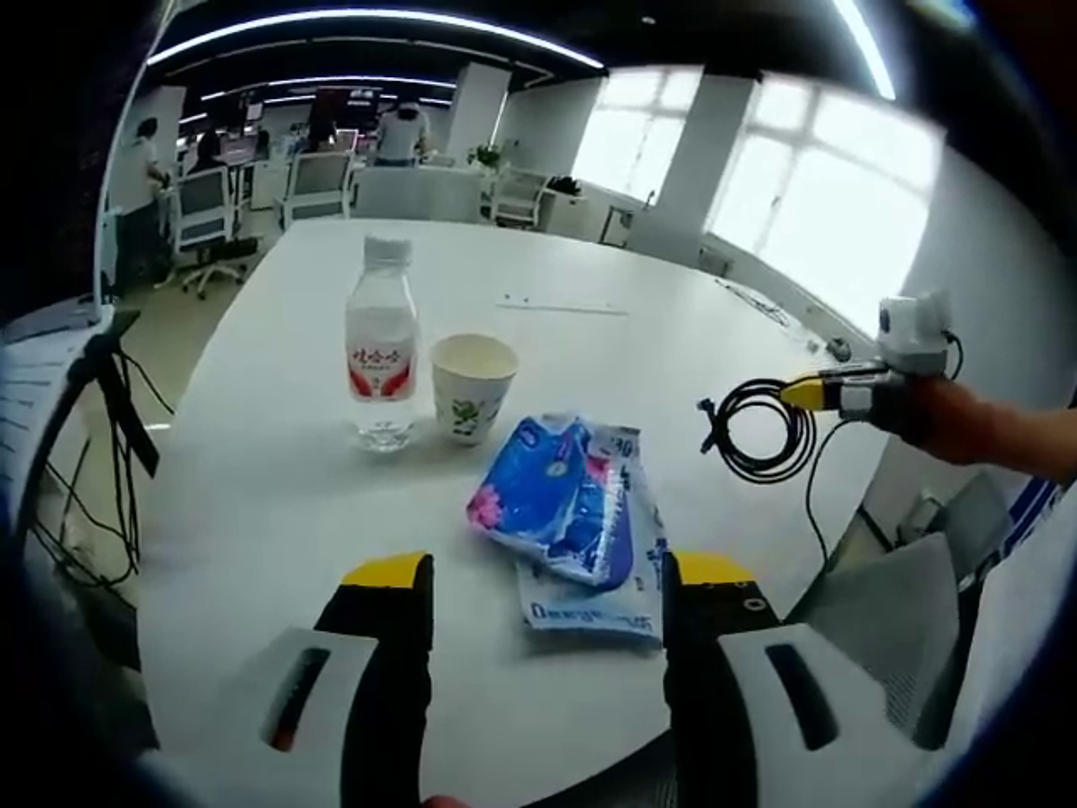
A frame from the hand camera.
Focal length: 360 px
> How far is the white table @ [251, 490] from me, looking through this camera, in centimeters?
19.9 cm
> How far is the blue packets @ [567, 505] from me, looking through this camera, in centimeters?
24.6 cm
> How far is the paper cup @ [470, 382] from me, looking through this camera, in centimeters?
26.2 cm
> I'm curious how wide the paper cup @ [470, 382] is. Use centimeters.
6.1 cm
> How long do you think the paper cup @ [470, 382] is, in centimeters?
9.6 cm
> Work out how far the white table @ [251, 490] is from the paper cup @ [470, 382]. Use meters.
0.204 m
